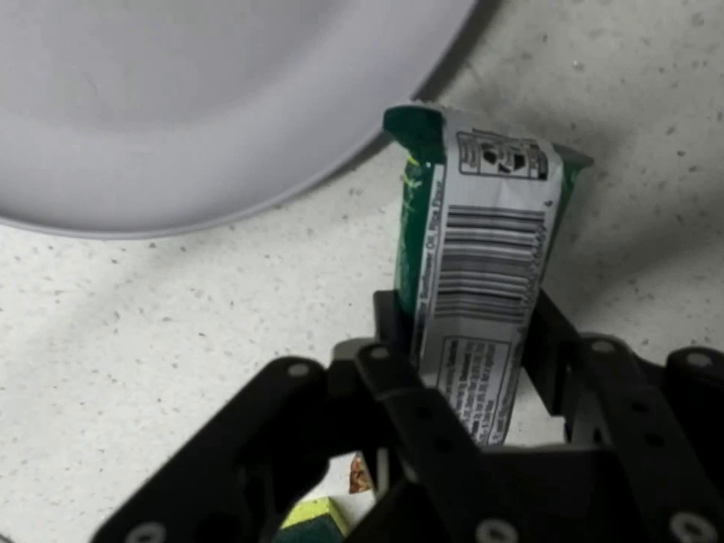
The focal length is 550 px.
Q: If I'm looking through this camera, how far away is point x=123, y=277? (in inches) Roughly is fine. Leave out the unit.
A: 9
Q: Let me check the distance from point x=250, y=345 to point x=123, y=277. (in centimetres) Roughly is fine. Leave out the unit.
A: 6
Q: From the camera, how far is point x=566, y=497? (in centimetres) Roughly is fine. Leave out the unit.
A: 8
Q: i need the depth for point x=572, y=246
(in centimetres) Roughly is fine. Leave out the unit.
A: 20
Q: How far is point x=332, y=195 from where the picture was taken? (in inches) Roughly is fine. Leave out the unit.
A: 8
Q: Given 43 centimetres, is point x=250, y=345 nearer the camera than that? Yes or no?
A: yes
